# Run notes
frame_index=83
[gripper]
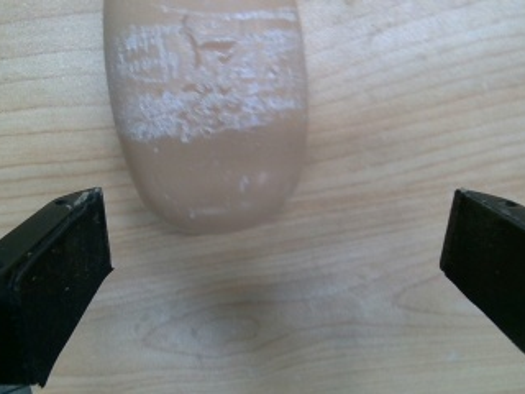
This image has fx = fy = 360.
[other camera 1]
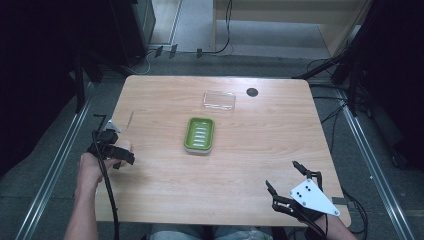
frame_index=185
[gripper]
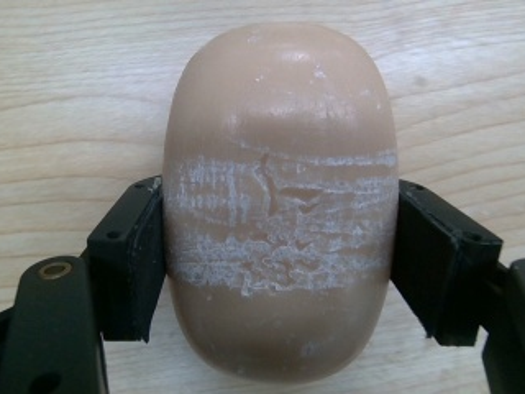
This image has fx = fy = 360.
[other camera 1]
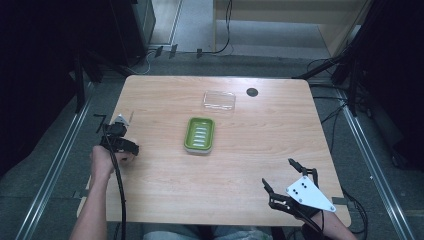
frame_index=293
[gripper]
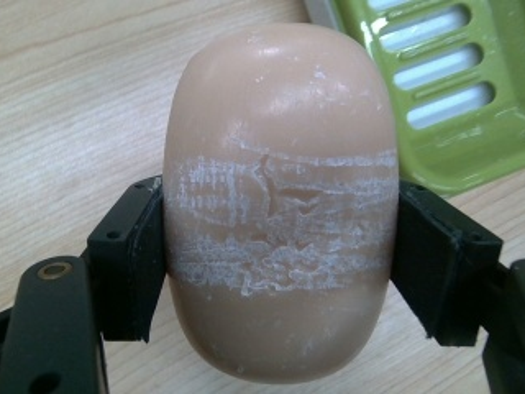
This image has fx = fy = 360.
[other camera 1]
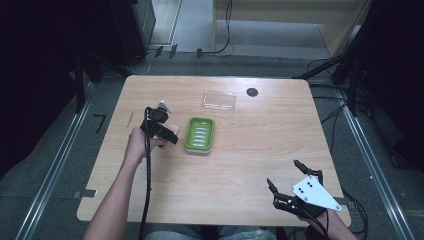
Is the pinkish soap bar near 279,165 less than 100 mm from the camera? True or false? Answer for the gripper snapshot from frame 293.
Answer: true
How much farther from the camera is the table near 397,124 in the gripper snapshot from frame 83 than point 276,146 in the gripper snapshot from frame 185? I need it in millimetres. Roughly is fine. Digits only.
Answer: 62
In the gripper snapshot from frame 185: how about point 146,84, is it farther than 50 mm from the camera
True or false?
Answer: true
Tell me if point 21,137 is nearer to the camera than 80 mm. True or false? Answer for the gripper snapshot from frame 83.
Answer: false
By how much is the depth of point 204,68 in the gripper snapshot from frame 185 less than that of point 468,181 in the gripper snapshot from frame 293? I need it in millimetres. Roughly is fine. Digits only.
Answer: 56
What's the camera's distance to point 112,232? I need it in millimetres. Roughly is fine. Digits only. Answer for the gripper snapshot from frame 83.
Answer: 125
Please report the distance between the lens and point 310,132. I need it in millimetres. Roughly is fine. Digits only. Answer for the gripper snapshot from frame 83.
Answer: 126
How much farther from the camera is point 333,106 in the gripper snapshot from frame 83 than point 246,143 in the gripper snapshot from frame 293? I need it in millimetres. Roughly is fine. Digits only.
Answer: 60
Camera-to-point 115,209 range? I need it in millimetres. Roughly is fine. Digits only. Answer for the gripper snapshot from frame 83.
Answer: 123
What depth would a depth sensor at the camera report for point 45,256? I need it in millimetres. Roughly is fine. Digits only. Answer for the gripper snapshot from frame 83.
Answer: 63
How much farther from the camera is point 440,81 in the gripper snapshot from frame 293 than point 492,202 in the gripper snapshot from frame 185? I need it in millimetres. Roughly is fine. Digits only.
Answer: 32
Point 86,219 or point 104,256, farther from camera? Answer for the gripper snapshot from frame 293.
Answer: point 86,219
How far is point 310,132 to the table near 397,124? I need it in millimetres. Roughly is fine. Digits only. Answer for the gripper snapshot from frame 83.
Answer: 31
